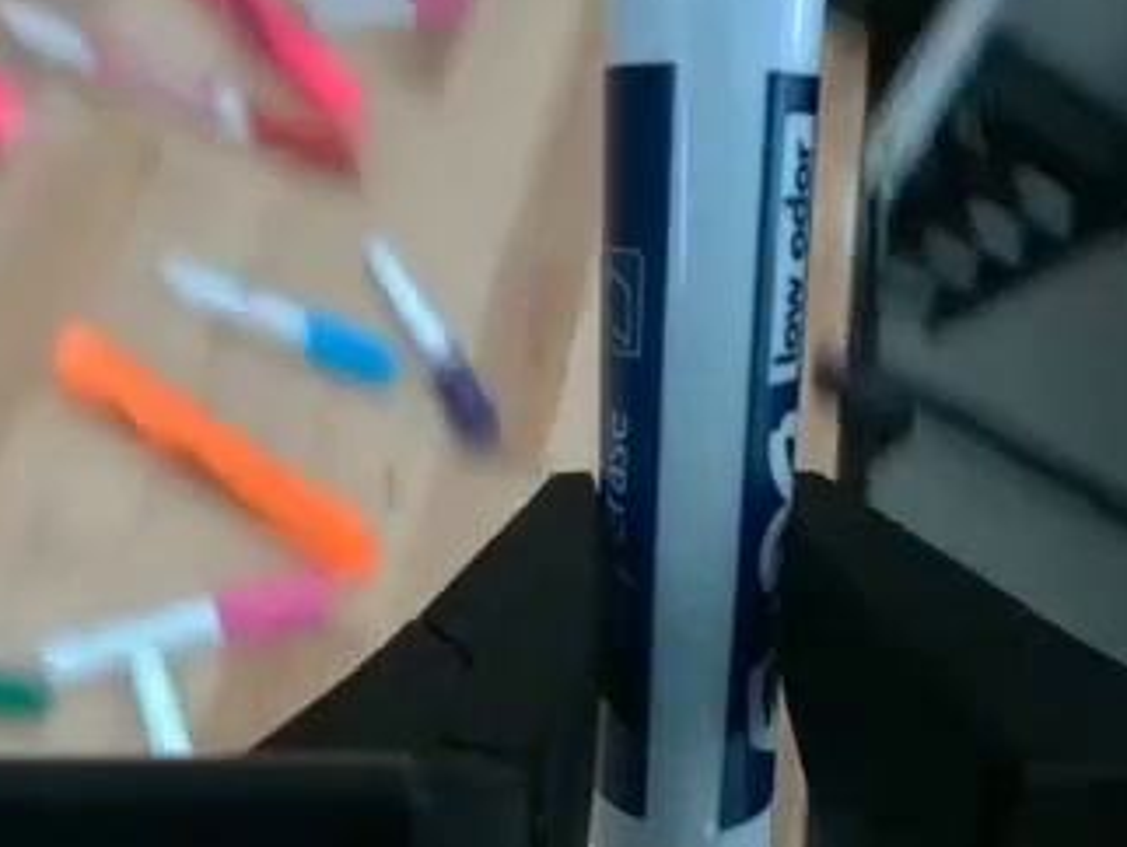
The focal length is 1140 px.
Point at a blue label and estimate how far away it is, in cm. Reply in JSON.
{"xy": [642, 85], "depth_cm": 8.8}
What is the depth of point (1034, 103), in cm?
72.7
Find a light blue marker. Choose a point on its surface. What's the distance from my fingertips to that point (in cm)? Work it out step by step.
Where the fingertips would meet: pixel (696, 535), depth ~ 11.0 cm
Light blue marker: pixel (341, 344), depth ~ 41.5 cm
Forward = object depth - fingertip depth = 41.5 - 11.0 = 30.5 cm
Right of the fingertips ~ -10.1 cm
Down from the fingertips ~ -1.6 cm
Distance = sqrt(forward**2 + right**2 + down**2) = sqrt(30.5**2 + (-10.1)**2 + (-1.6)**2) = 32.2 cm
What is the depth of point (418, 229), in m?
0.463
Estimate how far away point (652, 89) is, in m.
0.087
